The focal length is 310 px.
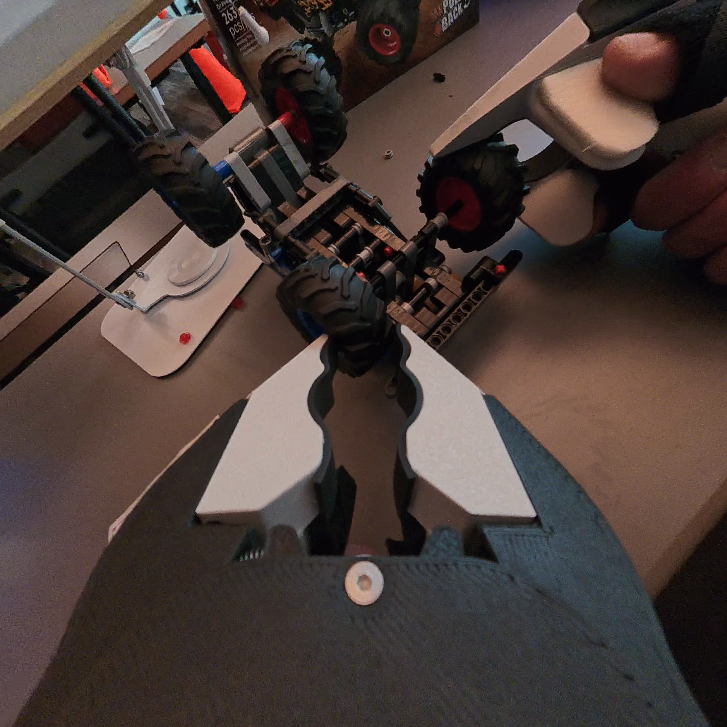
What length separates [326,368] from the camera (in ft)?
0.35

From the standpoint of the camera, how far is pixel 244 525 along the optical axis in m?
0.06

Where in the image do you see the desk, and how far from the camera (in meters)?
(558, 397), 0.158 meters

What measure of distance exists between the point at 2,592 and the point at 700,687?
39.7 centimetres

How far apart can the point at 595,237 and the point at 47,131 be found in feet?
4.83

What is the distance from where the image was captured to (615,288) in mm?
172

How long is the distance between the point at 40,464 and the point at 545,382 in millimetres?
409

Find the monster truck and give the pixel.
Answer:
(348, 252)

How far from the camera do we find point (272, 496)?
0.215 ft

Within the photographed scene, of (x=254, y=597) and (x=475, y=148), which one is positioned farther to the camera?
(x=475, y=148)

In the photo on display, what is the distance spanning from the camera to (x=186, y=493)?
6.7 centimetres

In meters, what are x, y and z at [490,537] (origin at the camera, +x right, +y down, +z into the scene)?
(0.024, 0.033, 0.058)

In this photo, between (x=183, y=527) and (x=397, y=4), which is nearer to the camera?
(x=183, y=527)

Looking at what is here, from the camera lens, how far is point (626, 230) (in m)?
0.19

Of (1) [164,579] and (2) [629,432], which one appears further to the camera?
(2) [629,432]

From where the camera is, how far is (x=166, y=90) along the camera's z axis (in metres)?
3.71

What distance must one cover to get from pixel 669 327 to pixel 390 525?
172 mm

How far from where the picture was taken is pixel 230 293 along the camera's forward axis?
0.29 metres

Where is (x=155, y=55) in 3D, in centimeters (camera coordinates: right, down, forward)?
(-80.1, -117.6, 121.9)
